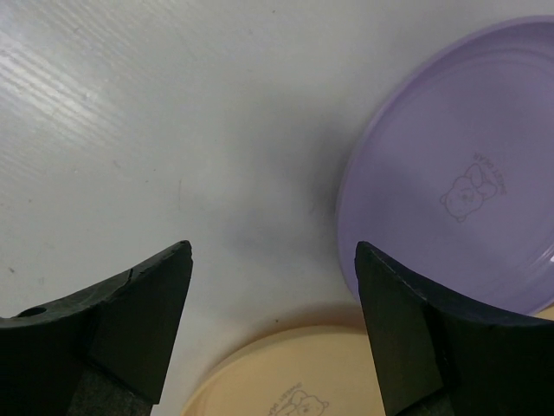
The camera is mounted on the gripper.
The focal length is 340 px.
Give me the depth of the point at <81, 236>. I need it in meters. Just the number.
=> 0.19
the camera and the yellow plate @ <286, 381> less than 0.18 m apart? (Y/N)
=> N
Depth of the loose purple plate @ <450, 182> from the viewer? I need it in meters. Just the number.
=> 0.21
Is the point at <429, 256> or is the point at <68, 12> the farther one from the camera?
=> point at <429, 256>
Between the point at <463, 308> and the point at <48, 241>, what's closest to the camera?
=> point at <463, 308>
